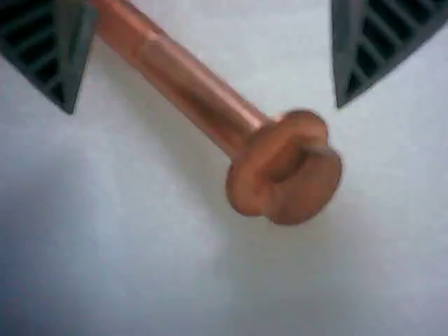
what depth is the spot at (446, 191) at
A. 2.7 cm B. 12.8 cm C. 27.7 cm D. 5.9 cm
B
